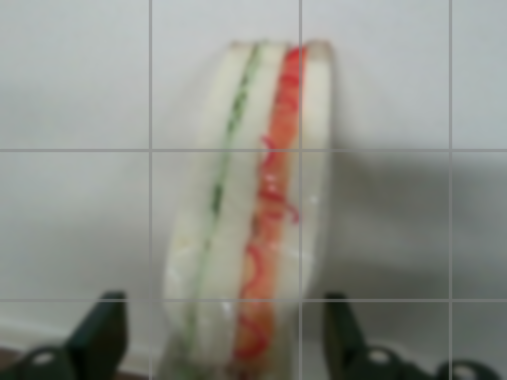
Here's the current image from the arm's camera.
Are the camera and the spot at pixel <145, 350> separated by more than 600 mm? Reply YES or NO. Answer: NO
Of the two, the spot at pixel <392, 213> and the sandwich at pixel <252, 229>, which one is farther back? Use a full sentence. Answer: Out of the spot at pixel <392, 213> and the sandwich at pixel <252, 229>, the one further from the camera is the spot at pixel <392, 213>.
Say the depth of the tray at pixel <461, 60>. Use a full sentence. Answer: Seen from the camera, the tray at pixel <461, 60> lies at a depth of 189 mm.
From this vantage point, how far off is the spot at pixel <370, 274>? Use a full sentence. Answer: The spot at pixel <370, 274> has a depth from the camera of 224 mm.
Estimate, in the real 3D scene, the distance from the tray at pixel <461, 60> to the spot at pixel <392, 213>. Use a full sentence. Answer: In the real scene, the tray at pixel <461, 60> and the spot at pixel <392, 213> are separated by 77 mm, point to point.
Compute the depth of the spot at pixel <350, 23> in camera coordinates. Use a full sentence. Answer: From where the picture was taken, the spot at pixel <350, 23> is about 192 mm away.
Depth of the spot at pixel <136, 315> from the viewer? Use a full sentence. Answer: Measured from the camera, the spot at pixel <136, 315> is 251 mm away.
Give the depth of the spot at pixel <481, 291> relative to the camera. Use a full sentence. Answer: The scene depth at the spot at pixel <481, 291> is 219 mm.
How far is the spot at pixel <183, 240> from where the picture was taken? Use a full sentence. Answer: The depth of the spot at pixel <183, 240> is 144 mm.
